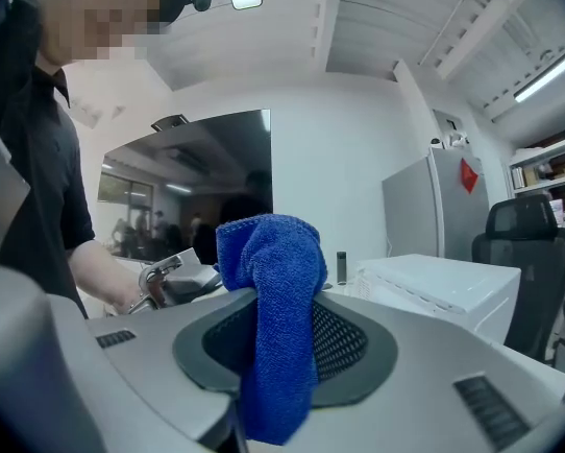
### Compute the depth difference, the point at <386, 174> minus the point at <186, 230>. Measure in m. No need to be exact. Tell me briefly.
About 0.44 m further away.

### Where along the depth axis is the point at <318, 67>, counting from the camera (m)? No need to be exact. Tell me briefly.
I'd estimate 1.12 m.

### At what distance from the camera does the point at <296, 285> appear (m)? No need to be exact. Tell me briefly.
About 0.10 m.

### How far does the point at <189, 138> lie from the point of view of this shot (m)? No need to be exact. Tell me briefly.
Roughly 0.65 m from the viewpoint.

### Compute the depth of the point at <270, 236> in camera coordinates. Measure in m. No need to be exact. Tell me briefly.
I'd estimate 0.11 m.

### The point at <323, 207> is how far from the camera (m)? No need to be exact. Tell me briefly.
Somewhere near 1.12 m.

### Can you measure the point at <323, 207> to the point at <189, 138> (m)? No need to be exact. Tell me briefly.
It's about 0.95 m.

